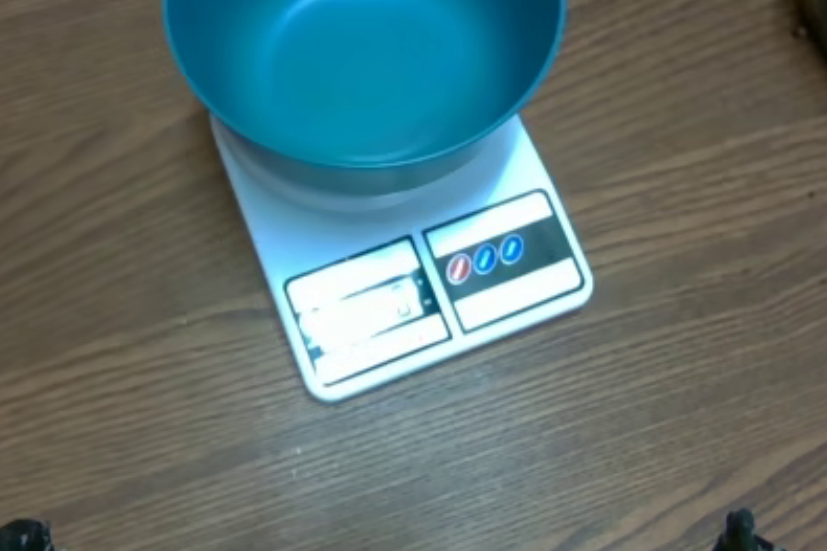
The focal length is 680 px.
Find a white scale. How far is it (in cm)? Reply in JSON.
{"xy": [417, 273], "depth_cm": 33.5}
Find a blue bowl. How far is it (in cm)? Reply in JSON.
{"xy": [367, 49], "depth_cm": 34.6}
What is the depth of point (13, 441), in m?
0.327
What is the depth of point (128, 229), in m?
0.359
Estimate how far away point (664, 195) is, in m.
0.372
